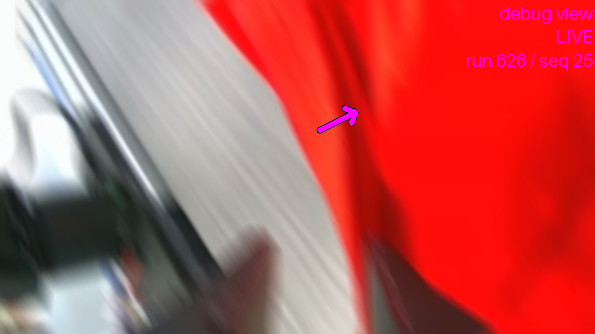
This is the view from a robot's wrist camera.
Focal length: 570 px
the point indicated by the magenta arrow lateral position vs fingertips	1 cm to the right.
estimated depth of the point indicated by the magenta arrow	19 cm.
